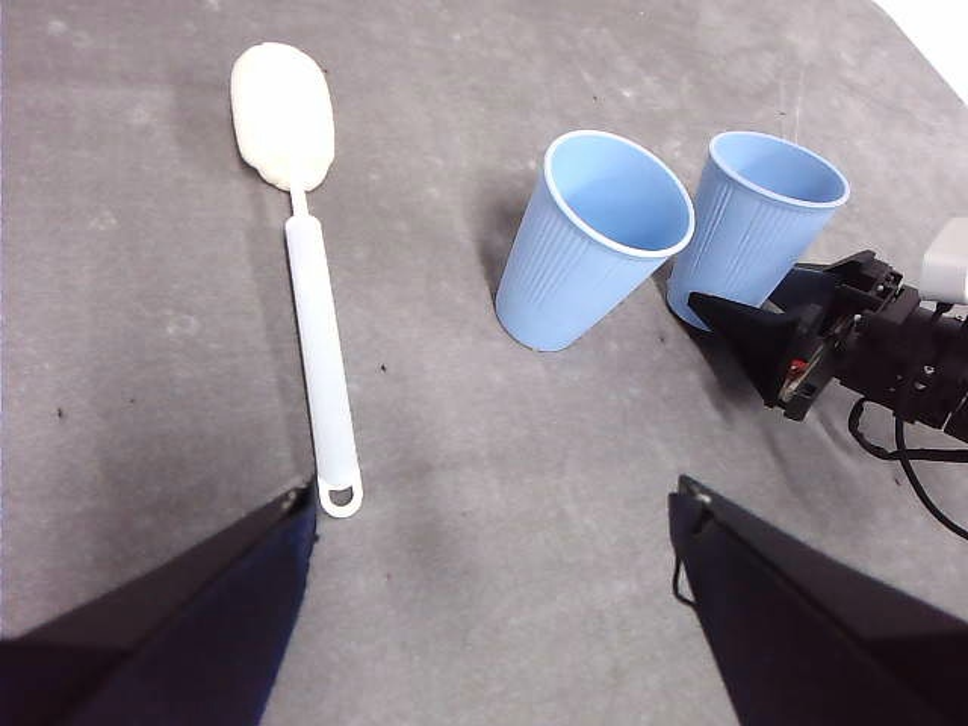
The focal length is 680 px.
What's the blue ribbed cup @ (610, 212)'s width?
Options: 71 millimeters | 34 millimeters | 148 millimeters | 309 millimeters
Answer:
71 millimeters
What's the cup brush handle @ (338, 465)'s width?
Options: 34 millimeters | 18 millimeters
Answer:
18 millimeters
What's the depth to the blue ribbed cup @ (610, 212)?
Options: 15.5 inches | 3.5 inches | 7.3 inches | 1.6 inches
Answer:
15.5 inches
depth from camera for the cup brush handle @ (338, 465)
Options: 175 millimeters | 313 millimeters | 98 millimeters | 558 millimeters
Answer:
313 millimeters
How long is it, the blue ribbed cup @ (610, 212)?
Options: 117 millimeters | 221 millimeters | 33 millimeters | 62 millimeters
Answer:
117 millimeters
